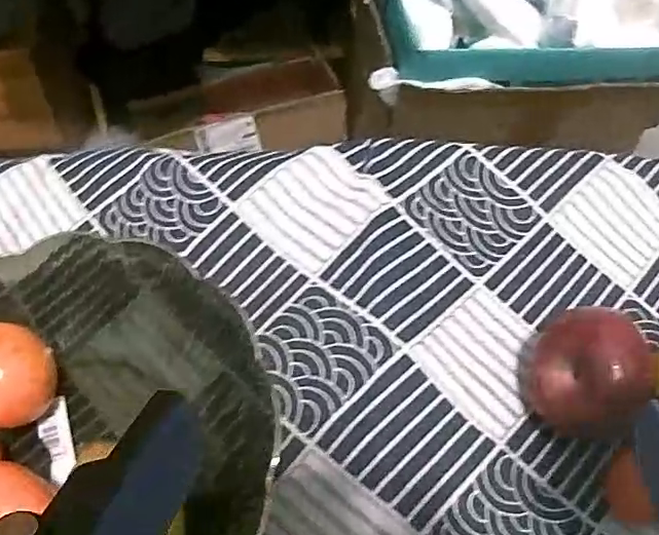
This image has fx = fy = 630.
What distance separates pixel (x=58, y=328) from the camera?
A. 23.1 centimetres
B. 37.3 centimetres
B
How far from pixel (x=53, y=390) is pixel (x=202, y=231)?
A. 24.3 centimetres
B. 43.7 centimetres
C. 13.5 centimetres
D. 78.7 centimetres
C
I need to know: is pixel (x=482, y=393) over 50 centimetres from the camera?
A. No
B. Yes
A
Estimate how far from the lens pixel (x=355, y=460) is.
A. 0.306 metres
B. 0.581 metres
A
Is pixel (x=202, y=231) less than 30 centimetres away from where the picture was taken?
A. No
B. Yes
A
